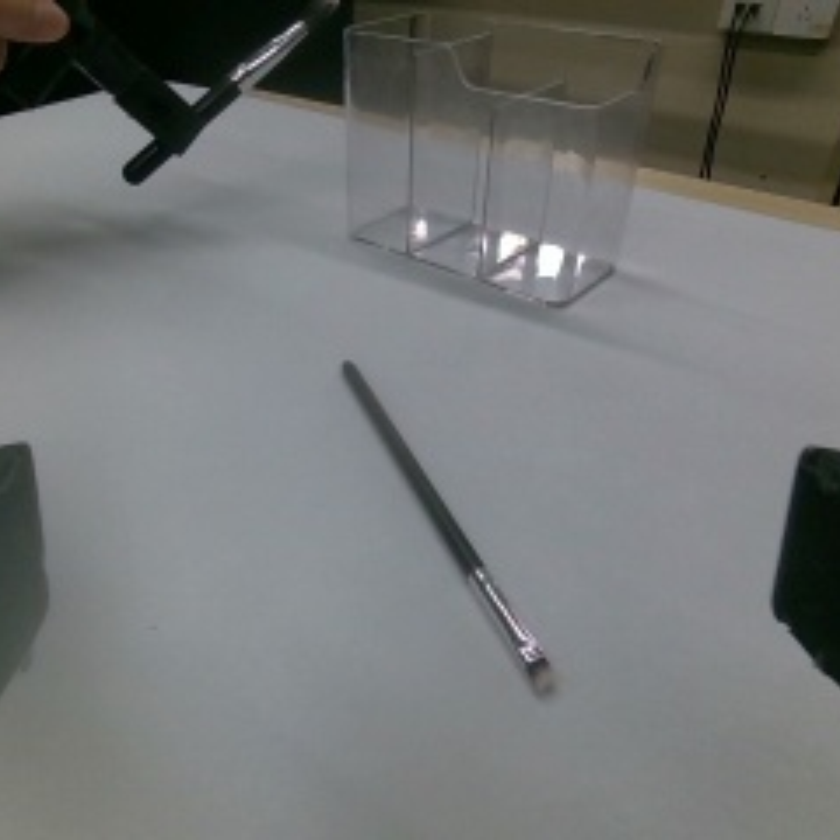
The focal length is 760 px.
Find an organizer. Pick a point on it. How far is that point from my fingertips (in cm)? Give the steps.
Where the fingertips would meet: at (397, 462), depth ~ 11.2 cm
Organizer: at (495, 106), depth ~ 30.5 cm
Ahead = object depth - fingertip depth = 30.5 - 11.2 = 19.3 cm
Right of the fingertips ~ 5.5 cm
Down from the fingertips ~ -13.2 cm
Distance = sqrt(ahead**2 + right**2 + down**2) = sqrt(19.3**2 + 5.5**2 + (-13.2)**2) = 24.0 cm
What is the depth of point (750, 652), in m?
0.19
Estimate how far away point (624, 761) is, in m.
0.17
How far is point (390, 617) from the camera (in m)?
0.20
